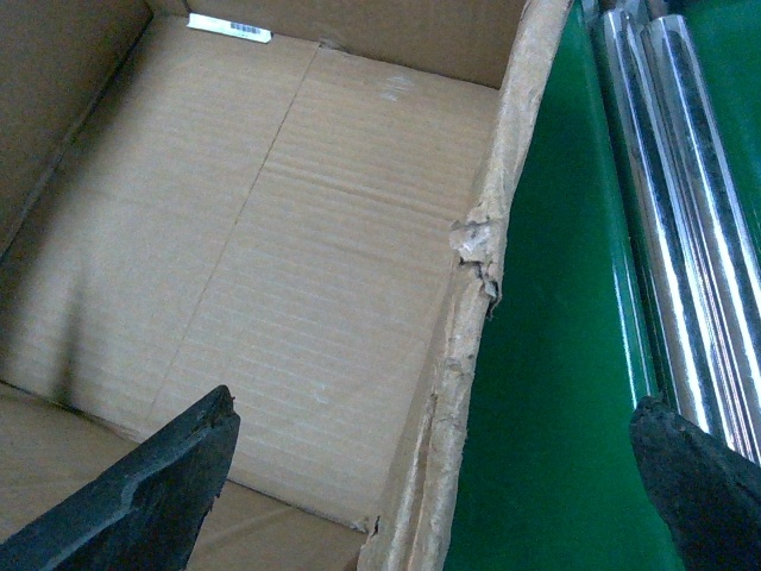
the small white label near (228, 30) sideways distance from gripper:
left: 13.6 centimeters
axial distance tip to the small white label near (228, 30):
33.6 centimeters
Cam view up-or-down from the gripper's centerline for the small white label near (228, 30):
up
